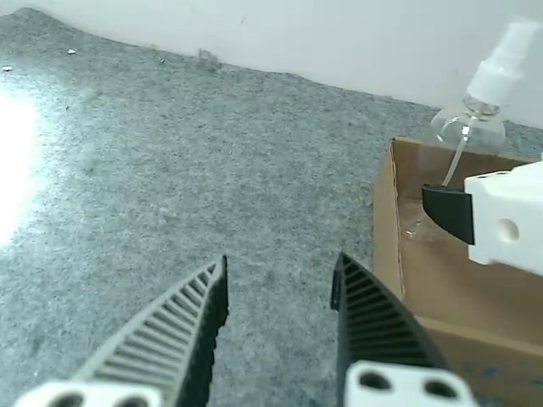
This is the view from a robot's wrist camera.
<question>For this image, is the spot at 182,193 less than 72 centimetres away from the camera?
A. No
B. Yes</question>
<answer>B</answer>
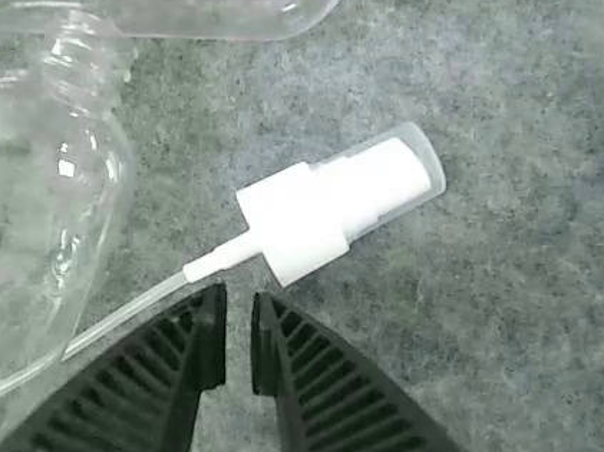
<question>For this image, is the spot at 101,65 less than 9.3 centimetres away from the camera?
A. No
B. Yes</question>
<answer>A</answer>
